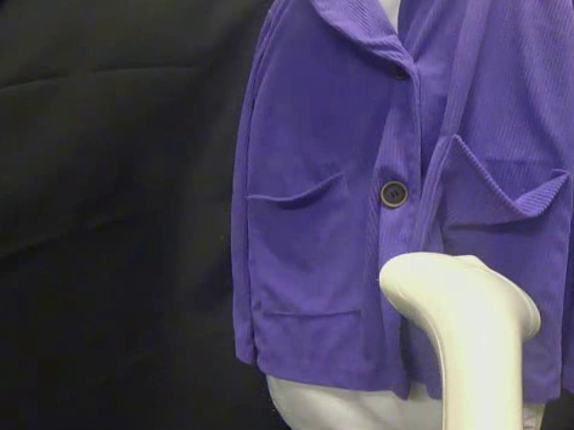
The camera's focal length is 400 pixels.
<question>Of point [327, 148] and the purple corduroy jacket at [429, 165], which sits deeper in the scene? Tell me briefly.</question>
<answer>That's point [327, 148].</answer>
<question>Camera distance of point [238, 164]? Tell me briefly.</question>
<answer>Roughly 0.467 m.</answer>
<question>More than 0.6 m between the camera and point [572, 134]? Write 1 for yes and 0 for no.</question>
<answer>0</answer>
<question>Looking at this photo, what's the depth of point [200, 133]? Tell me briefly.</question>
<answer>It's 0.947 m away.</answer>
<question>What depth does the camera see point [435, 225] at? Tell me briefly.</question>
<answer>That's 0.293 m.</answer>
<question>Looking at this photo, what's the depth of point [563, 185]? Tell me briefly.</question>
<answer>Depth: 0.251 m.</answer>
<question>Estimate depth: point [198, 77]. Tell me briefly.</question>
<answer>The depth is 0.928 m.</answer>
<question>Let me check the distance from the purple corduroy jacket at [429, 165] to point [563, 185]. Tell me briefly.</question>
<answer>My estimate is 0.108 m.</answer>
